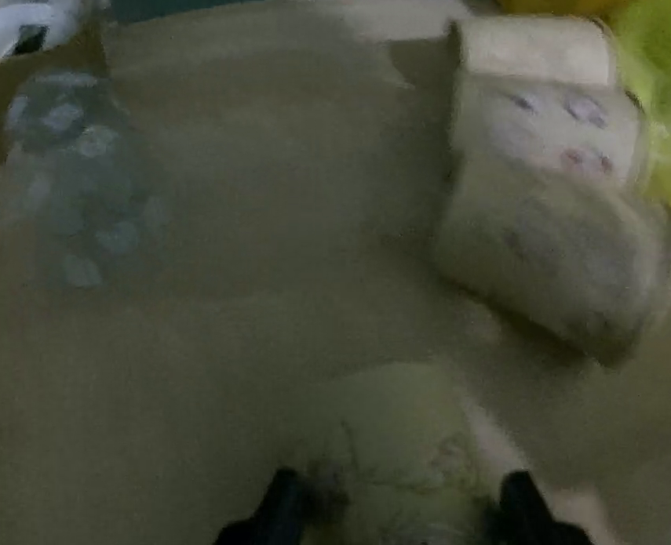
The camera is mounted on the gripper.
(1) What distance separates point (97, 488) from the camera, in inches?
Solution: Around 5.9 in.
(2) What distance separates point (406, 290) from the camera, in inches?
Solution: Around 7.7 in.
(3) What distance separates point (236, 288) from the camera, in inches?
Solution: Around 7.5 in.
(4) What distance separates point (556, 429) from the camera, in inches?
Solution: Around 6.7 in.
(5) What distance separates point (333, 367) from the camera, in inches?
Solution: Around 7.0 in.
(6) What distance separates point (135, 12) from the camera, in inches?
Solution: Around 11.3 in.
